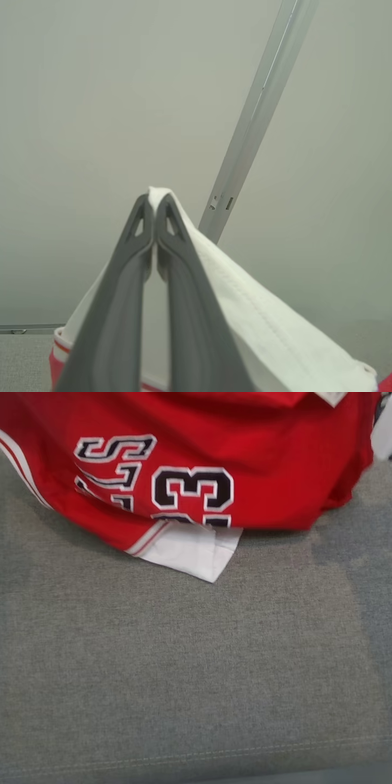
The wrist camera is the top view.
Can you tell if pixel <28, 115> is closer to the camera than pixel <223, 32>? Yes
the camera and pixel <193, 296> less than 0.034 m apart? No
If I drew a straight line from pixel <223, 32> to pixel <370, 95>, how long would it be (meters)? Close to 0.413 m.
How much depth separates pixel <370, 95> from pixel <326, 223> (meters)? Pixel <326, 223> is farther by 0.152 m.
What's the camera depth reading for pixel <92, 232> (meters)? It's about 0.576 m away.
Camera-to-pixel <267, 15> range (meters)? Depth: 0.527 m.
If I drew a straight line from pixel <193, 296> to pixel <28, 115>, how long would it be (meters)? That's roughly 0.491 m.
